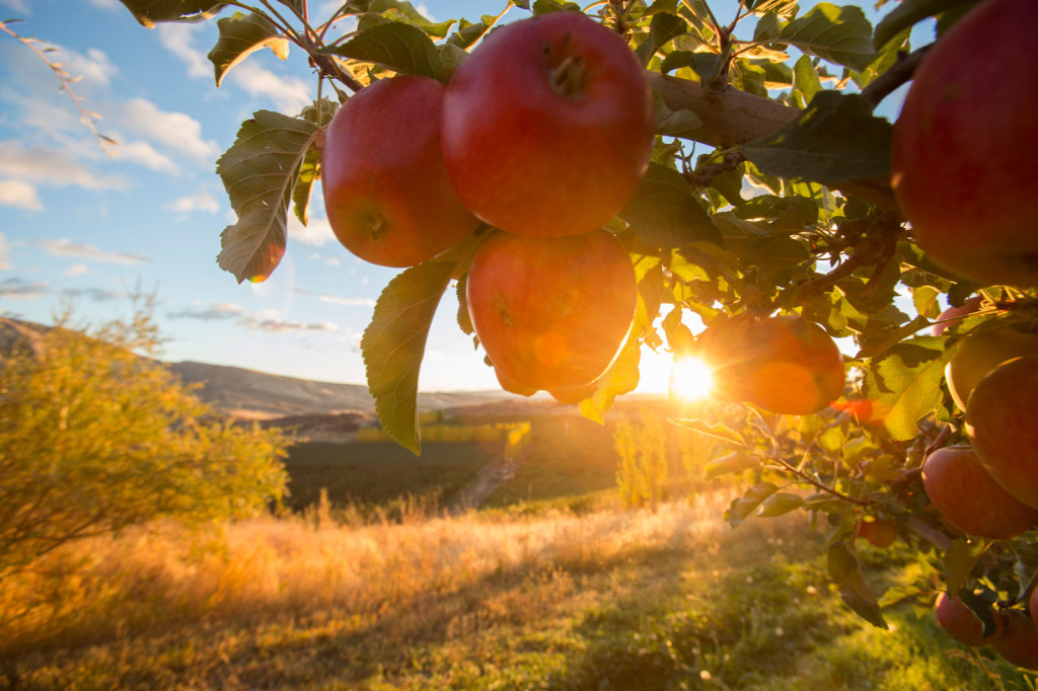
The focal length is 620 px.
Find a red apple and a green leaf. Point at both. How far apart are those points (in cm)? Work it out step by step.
Red apple: at (547, 126), depth ≈ 19.6 cm
Green leaf: at (401, 347), depth ≈ 27.7 cm
Difference in the image plane ≈ 9.4 cm
Depth difference = 27.7 - 19.6 = 8.1 cm
Straight-line distance = √(difference in the image plane² + depth difference²) = √(9.4² + 8.1²) = 12.4 cm
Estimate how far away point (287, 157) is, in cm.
30.1
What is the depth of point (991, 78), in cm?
15.2
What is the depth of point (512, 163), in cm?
19.7
